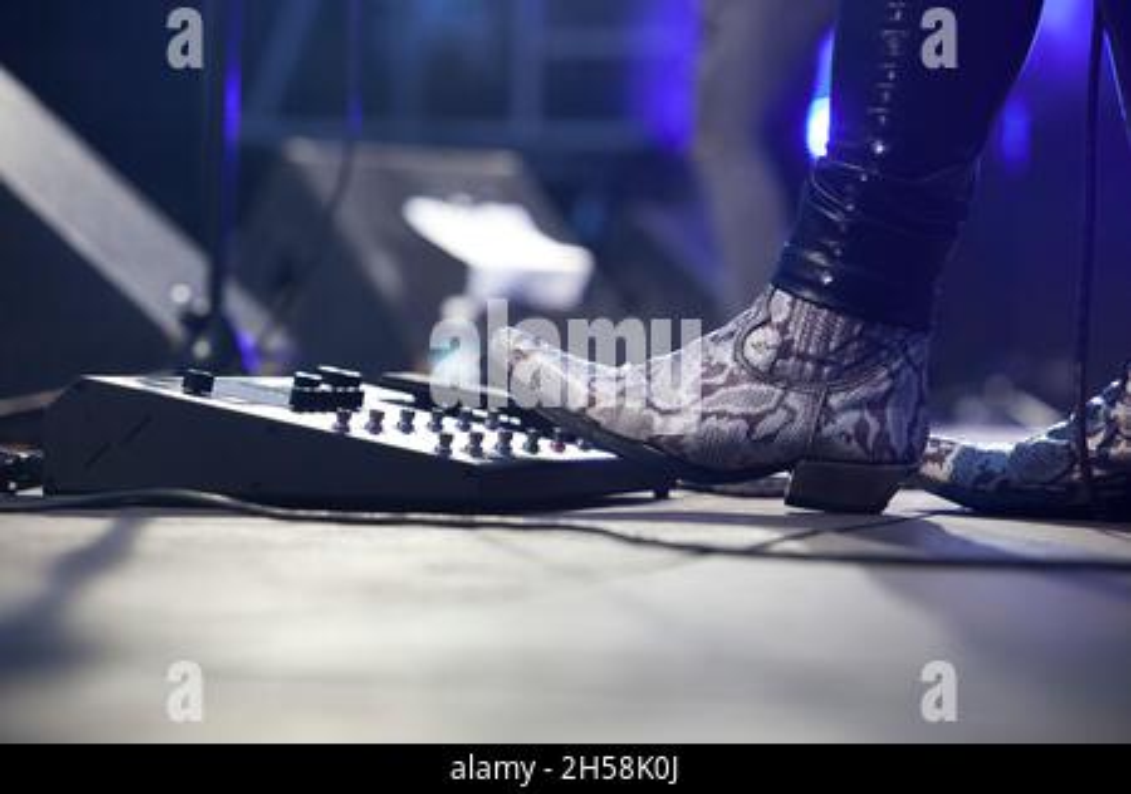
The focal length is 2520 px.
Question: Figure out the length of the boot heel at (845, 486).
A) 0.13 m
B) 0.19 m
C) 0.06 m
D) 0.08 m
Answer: D

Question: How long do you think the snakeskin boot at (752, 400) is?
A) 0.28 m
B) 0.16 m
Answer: A

